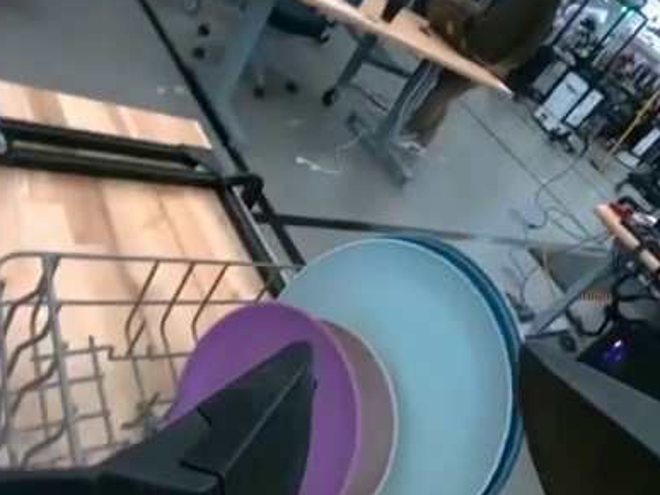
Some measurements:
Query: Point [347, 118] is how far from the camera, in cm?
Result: 363.1 centimeters
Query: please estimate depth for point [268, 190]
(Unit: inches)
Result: 99.2 inches
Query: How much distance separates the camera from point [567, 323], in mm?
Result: 2992 millimeters
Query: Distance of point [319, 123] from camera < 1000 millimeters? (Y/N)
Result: N
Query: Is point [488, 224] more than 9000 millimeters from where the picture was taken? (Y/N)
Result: N
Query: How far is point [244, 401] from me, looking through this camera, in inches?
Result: 2.9 inches
